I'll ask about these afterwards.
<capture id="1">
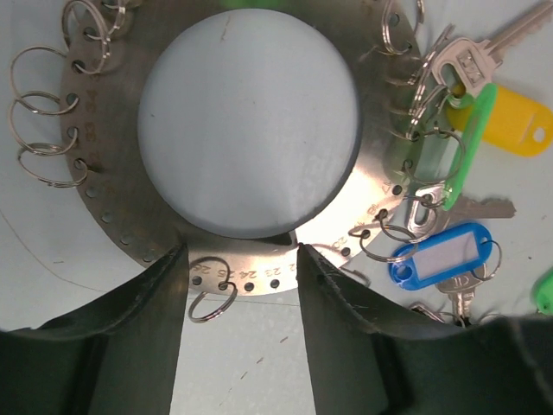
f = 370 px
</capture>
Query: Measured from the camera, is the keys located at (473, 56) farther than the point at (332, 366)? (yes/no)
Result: yes
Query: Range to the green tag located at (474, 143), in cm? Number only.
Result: 15.7
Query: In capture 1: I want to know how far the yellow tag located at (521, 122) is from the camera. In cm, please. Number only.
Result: 16.1
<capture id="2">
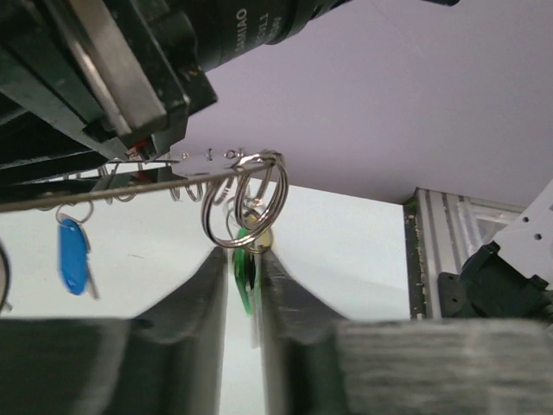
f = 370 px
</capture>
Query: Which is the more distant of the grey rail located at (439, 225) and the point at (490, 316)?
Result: grey rail located at (439, 225)
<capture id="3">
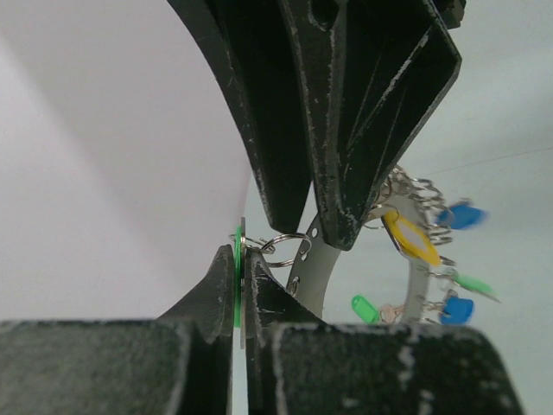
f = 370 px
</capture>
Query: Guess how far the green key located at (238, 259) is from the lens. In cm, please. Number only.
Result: 12.7
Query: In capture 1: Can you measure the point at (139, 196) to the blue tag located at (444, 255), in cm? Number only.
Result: 13.6
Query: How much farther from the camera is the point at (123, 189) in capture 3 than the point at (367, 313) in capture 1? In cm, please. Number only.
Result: 57.5
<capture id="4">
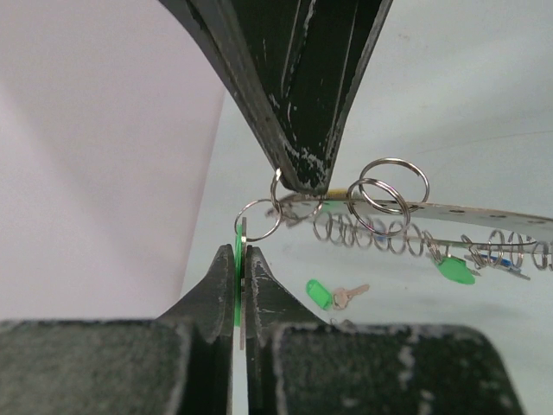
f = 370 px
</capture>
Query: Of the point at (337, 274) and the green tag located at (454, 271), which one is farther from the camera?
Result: point at (337, 274)
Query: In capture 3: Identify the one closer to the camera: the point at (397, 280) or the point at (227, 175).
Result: point at (397, 280)
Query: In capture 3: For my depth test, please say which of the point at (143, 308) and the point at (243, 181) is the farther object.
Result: point at (243, 181)
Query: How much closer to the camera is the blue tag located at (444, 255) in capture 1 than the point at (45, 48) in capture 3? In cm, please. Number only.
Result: 42.3
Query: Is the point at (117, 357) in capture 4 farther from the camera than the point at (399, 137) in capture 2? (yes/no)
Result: no
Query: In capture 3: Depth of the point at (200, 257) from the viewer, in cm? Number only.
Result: 74.2
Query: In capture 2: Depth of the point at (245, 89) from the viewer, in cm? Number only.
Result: 66.9
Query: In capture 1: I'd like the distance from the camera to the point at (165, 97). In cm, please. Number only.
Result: 13.5
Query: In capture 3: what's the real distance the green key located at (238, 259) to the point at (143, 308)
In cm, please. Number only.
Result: 61.0
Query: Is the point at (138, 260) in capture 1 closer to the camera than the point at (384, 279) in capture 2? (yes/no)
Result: yes
